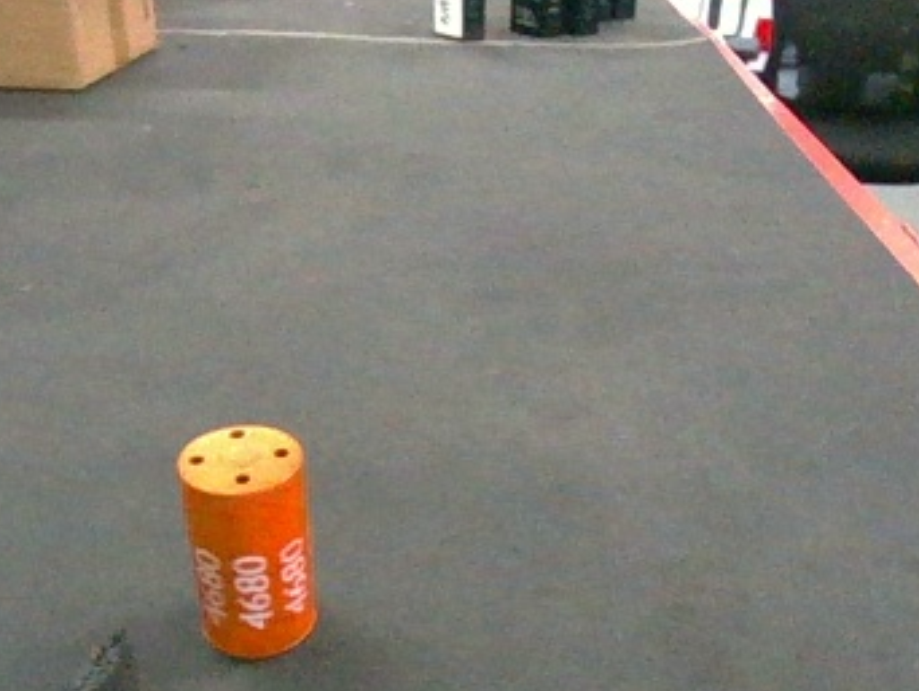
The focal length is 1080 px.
How long do you think the orange cap is?
About 9.1 centimetres

Ignore everything else; how wide is the orange cap?
About 4.3 centimetres

i need the depth for the orange cap
About 38.7 centimetres

